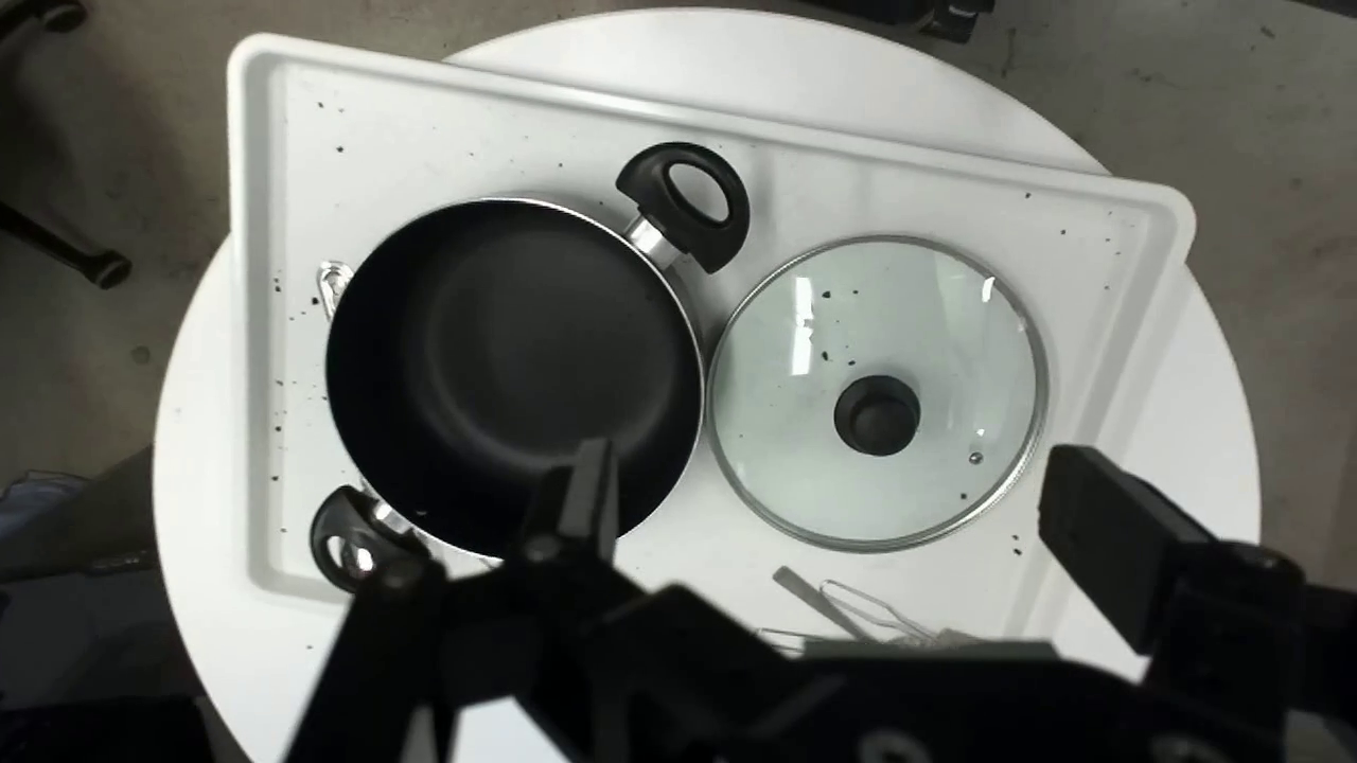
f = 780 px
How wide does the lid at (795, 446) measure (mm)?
249
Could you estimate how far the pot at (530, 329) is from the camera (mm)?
606
